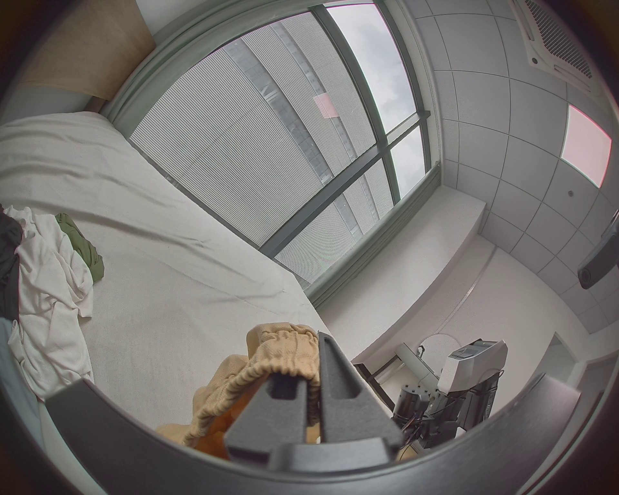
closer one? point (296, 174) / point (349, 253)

point (296, 174)

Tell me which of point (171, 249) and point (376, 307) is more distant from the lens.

point (376, 307)

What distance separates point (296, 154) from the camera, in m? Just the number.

1.22

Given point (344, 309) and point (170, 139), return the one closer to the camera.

point (170, 139)

